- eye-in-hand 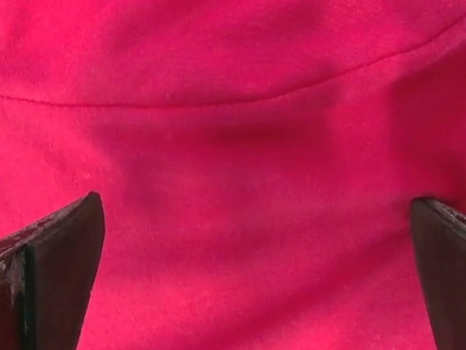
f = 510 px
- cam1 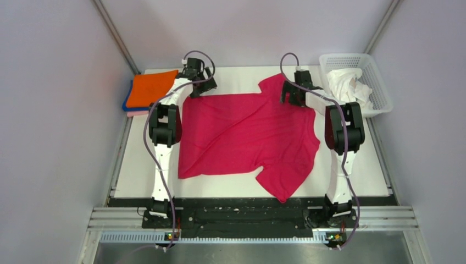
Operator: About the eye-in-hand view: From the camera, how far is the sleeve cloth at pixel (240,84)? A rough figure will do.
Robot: around 148 mm
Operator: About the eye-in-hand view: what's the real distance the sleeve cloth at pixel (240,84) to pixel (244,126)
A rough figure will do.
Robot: around 12 mm
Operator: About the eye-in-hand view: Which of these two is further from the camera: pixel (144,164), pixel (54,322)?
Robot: pixel (144,164)
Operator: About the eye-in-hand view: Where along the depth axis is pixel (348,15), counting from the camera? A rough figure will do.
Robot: around 136 mm
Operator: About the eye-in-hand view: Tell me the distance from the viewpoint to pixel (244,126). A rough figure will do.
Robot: around 152 mm
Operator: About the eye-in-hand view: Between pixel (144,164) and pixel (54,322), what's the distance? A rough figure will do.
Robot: around 57 mm
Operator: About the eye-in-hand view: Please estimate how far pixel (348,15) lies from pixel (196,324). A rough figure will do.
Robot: around 108 mm
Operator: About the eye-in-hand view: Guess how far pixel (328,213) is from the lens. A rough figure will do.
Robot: around 155 mm
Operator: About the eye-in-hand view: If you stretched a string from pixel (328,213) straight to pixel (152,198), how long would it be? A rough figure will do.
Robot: around 56 mm
